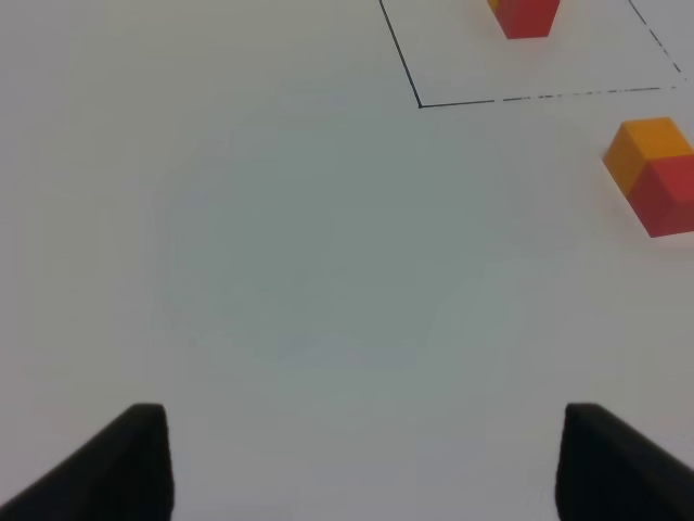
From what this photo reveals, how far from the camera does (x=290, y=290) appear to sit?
0.396 metres

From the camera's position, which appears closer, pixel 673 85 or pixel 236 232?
pixel 236 232

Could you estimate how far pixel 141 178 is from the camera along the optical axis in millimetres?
446

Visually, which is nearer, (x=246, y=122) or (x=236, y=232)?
(x=236, y=232)

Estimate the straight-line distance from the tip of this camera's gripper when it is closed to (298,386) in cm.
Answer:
23.8

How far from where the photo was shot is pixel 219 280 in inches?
15.66

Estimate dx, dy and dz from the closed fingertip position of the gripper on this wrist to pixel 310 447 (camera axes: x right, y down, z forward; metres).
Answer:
(-0.025, 0.063, 0.212)

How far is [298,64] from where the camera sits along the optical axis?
0.533 metres

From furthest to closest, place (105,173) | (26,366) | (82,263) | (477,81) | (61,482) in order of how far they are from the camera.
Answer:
(477,81)
(105,173)
(82,263)
(26,366)
(61,482)

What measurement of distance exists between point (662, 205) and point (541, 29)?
0.221m

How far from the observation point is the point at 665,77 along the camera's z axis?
55.0 centimetres

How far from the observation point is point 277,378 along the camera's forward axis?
359mm

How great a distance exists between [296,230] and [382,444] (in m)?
0.153

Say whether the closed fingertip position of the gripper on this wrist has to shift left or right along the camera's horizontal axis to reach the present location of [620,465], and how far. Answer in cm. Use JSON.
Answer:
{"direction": "right", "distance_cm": 3.7}

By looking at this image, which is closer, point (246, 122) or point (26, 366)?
point (26, 366)

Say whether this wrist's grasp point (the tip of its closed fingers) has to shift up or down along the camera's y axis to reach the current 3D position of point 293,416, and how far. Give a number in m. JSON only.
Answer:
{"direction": "down", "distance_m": 0.049}

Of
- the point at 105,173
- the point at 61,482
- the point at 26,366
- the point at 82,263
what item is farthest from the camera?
the point at 105,173

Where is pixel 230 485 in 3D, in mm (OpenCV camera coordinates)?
(-60, 107, 322)

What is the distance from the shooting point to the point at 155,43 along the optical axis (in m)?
0.537

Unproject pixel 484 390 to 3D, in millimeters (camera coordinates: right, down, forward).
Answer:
(72, 69, 362)

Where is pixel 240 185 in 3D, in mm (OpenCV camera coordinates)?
(-77, -54, 448)

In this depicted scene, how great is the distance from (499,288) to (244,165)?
0.194 metres

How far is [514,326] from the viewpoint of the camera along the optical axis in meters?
0.390

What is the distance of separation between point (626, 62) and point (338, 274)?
33.4 cm

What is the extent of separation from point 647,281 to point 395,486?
0.212 metres

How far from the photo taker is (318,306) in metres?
0.390

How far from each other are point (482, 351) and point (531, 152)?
18.0cm
